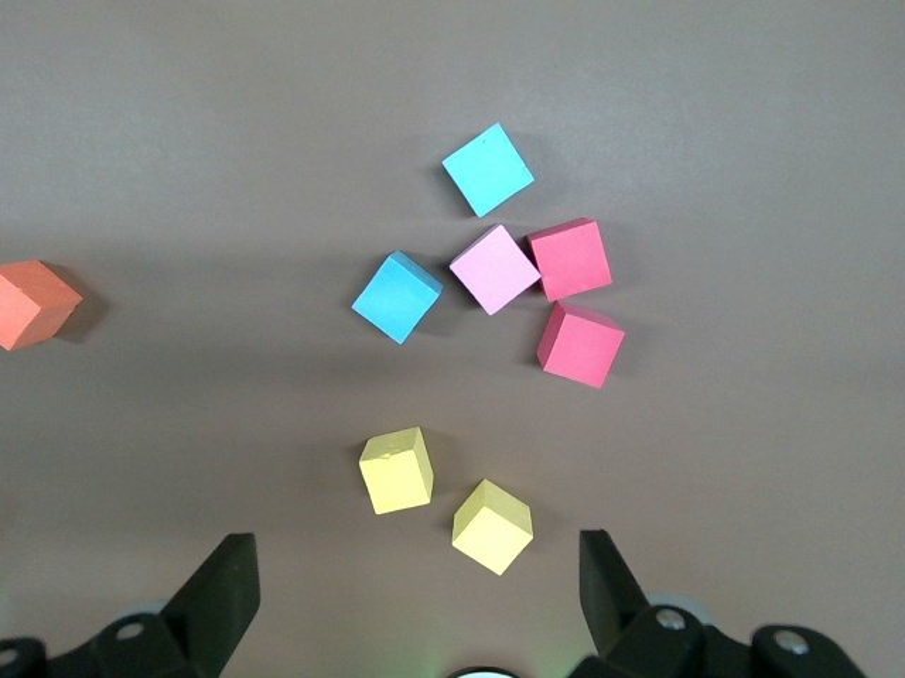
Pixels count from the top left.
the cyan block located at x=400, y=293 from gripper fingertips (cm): 35.8
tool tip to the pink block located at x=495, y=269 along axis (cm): 34.1
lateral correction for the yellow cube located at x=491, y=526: right
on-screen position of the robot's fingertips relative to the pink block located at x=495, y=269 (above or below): below
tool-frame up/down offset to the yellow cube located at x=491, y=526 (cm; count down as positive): 17.8
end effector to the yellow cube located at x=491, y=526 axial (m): 0.384
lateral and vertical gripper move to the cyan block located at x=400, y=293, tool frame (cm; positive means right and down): -3.6, -6.4
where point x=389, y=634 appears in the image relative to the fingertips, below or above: below
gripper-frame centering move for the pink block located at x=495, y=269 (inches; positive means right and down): 2.0, -3.4
